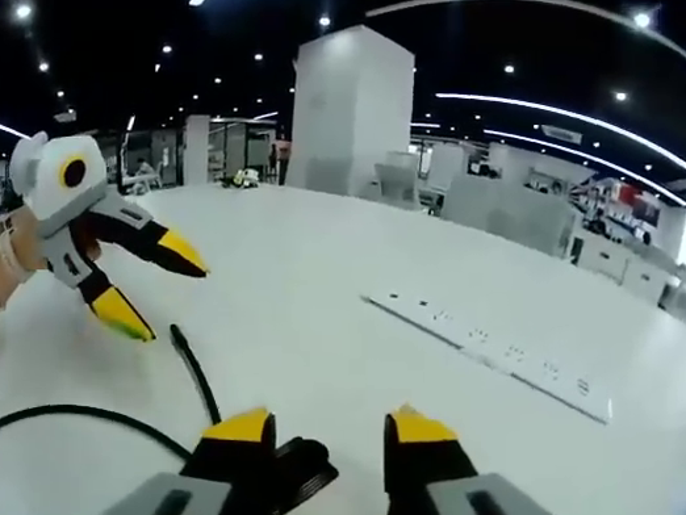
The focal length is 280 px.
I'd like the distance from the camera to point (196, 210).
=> Depth: 73.6cm.
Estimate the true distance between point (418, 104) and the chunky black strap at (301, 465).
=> I get 644.2cm.
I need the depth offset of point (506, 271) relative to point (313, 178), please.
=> Roughly -261.1cm.
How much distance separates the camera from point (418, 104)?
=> 525.4cm from the camera.
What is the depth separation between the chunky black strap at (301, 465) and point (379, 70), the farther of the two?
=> Approximately 240.3cm.
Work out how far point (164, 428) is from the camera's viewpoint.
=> The camera is 11.7cm from point (164, 428).
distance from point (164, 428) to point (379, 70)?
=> ~327.8cm
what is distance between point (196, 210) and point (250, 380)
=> 71.3cm
